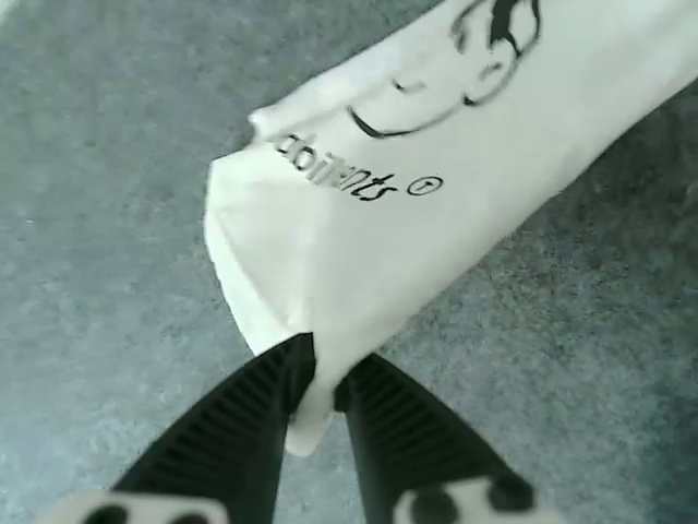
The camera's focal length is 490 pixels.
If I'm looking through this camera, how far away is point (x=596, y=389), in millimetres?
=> The camera is 250 mm from point (x=596, y=389).
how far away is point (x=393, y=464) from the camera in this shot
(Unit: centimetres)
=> I'd say 8.9 cm.
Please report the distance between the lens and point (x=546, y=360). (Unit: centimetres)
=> Roughly 25.7 cm from the viewpoint.
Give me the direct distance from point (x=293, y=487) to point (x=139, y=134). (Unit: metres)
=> 0.254 m or so.
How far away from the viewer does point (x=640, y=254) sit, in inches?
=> The camera is 9.4 in from point (x=640, y=254).
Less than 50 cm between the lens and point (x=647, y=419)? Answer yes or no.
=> yes
